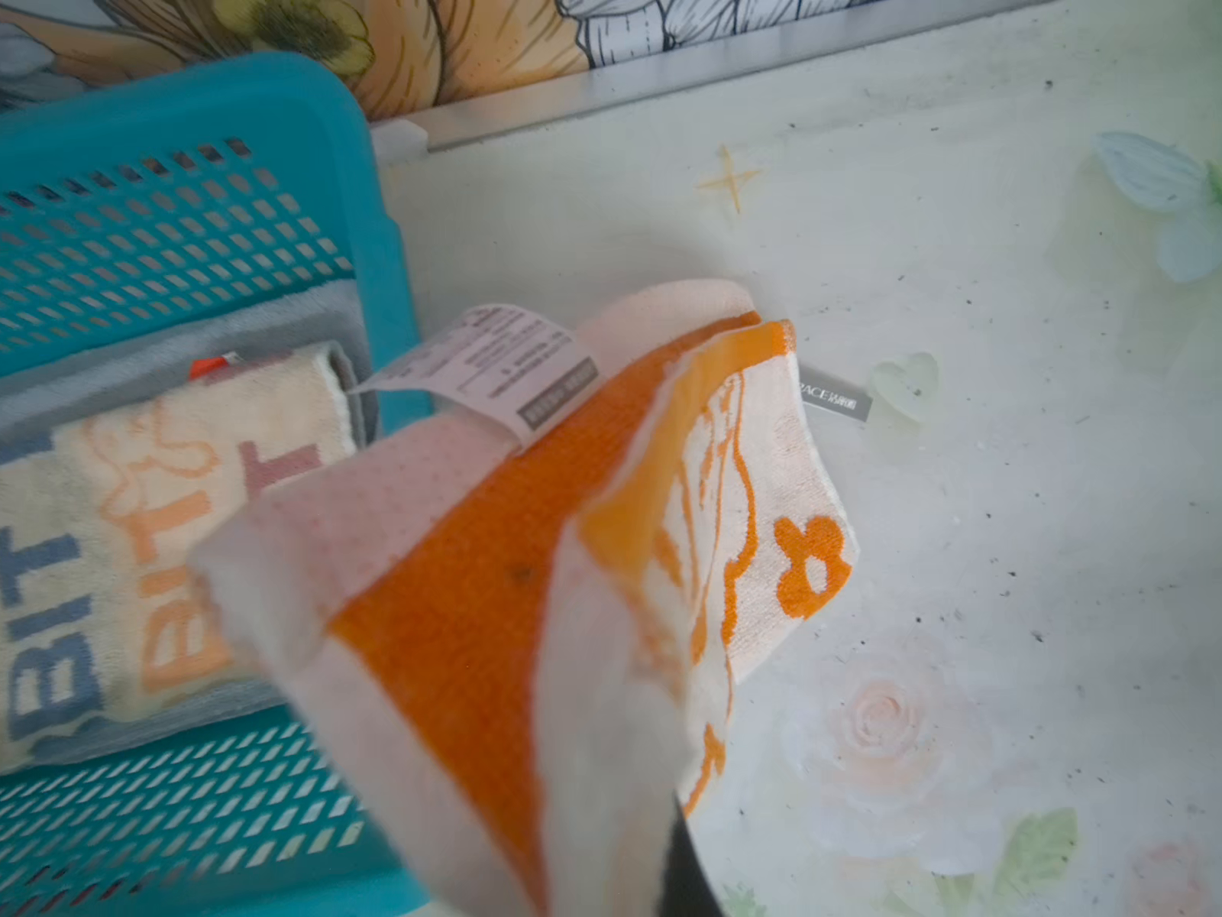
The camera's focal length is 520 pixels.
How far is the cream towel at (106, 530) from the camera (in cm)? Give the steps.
True span ≈ 13.9 cm
Endpoints: (76, 422), (164, 730)
Apparent span = √((164 - 76)² + (730 - 422)²) = 320 px
Depth = focal length · true span / apparent span = 520 · 13.9 / 320 = 22.6 cm
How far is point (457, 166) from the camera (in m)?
0.28
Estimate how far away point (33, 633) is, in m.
0.23
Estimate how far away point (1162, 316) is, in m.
0.26
